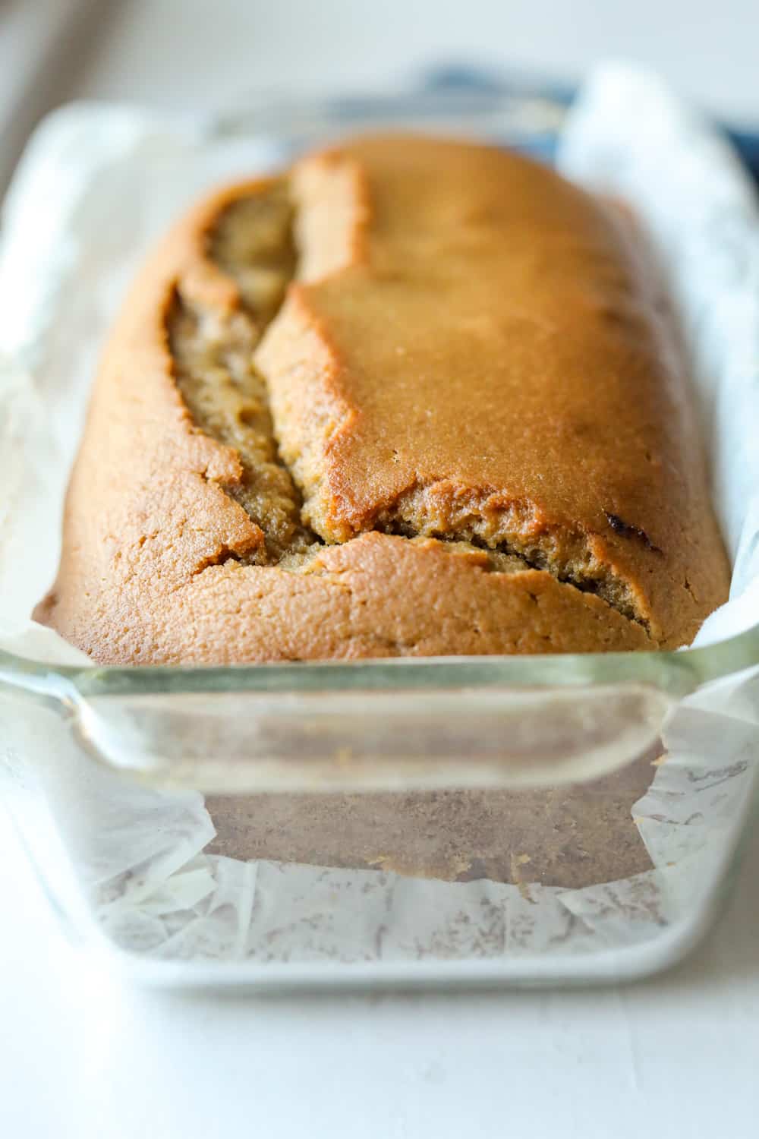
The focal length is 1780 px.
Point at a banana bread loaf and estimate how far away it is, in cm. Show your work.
Position in the image: (389, 426)
Endpoints: (77, 466), (685, 386)
Span in the image = sqrt((685 - 77)^2 + (466 - 386)^2) = 613 px
Real span: about 11.3 cm
Distance = focal length * real span / span in the image = 1780 * 11.3 / 613 = 32.8 cm
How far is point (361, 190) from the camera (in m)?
0.39
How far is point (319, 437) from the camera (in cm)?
32.3
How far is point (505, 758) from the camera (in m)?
0.27
